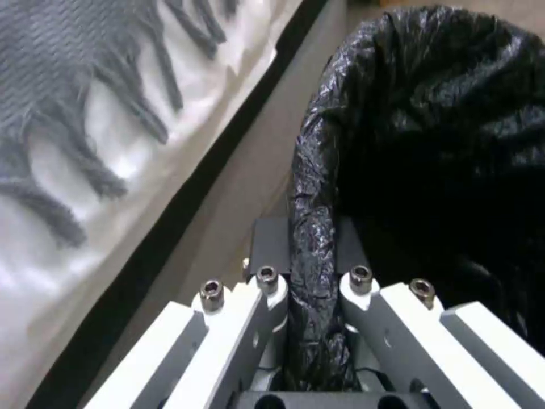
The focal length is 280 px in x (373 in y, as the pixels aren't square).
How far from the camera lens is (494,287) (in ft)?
0.608

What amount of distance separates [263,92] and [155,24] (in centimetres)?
32.2

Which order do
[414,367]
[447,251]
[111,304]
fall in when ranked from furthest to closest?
1. [111,304]
2. [447,251]
3. [414,367]

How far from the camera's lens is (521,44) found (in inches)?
5.13

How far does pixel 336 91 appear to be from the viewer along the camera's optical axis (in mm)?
124

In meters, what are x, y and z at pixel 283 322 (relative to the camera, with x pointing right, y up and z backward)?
(0.003, -0.031, -0.098)

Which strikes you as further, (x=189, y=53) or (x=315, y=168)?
(x=189, y=53)

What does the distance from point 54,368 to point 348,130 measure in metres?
0.377

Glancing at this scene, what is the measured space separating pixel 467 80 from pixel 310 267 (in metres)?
0.114

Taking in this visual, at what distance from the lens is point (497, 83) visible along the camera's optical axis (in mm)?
138

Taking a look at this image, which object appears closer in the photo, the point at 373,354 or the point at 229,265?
the point at 373,354

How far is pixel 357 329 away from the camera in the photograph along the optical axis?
0.095 metres

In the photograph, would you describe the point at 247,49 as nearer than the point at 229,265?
Yes

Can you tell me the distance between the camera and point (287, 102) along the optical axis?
2.427ft

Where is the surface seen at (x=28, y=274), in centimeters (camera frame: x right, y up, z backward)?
(-22.6, -4.7, -25.4)

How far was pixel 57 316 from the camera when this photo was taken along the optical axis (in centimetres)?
27.8

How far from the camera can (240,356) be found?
74 mm

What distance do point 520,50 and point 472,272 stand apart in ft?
0.356

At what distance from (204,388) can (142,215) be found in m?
0.319

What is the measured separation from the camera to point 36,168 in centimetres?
25.1

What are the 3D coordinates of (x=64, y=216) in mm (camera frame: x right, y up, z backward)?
(-202, -8, -267)

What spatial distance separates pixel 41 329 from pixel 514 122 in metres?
0.395

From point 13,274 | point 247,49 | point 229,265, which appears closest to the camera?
point 13,274
